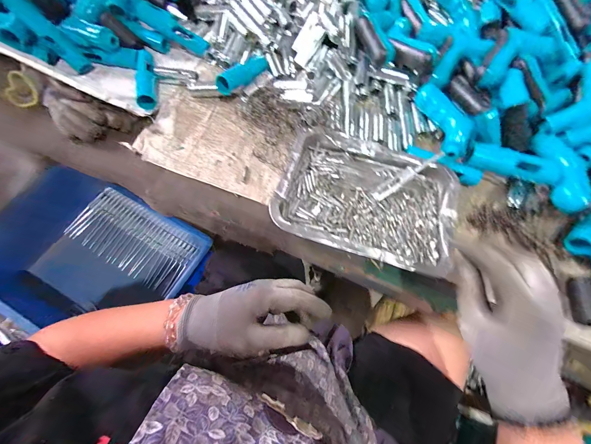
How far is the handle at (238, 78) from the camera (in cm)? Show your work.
Endpoints: (217, 88), (267, 61)
Actual size ≈ 10.2 cm
Size in the image = √((267 − 217)² + (88 − 61)²) = 57 px
Focal length ≈ 260 px
Depth = focal length × actual size ÷ size in the image = 260 × 10.2 ÷ 57 = 46.5 cm
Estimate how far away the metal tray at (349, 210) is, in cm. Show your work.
Endpoints: (282, 176), (453, 229)
Actual size ≈ 26.4 cm
Size in the image = √((453 − 282)² + (229 − 176)²) = 179 px
Depth = focal length × actual size ÷ size in the image = 260 × 26.4 ÷ 179 = 38.3 cm
